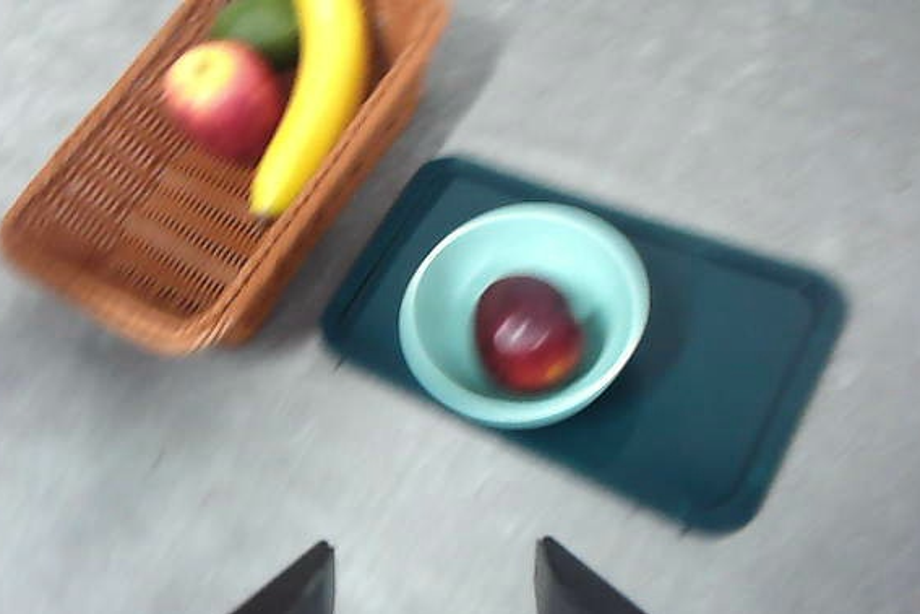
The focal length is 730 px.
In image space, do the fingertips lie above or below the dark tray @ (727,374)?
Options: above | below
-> below
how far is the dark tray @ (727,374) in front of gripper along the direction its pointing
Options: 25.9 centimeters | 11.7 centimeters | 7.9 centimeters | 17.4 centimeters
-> 25.9 centimeters
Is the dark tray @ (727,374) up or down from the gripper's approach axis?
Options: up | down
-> down
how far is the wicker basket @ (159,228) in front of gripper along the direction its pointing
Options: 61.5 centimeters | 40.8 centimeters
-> 40.8 centimeters
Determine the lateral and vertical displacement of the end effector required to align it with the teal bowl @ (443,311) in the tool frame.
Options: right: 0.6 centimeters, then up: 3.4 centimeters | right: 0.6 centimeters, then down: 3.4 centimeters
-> right: 0.6 centimeters, then down: 3.4 centimeters
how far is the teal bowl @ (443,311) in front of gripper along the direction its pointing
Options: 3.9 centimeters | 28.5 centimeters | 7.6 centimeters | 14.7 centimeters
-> 28.5 centimeters
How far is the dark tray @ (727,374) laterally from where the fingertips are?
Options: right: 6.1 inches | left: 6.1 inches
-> right: 6.1 inches
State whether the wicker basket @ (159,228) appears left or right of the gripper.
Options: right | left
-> left
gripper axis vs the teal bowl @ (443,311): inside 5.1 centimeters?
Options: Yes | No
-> Yes
